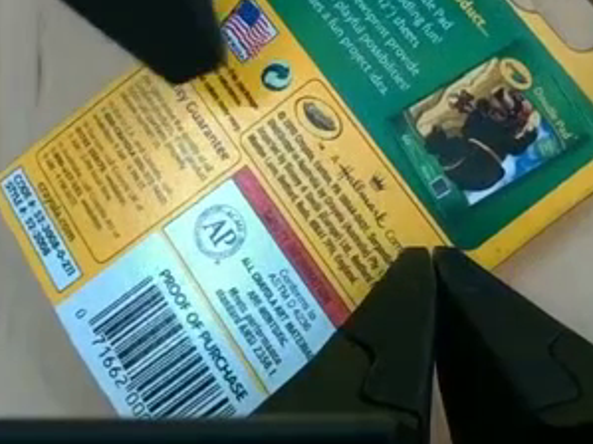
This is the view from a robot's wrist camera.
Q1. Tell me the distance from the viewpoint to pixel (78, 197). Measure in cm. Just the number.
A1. 12.2

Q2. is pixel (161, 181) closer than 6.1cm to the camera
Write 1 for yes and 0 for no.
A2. 0

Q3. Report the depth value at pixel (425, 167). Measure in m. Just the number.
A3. 0.105

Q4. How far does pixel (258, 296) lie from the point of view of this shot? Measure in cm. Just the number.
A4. 11.1

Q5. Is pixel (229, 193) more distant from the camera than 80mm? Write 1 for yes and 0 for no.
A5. 1

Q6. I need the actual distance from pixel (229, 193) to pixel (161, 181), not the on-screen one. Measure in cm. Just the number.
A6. 1.3

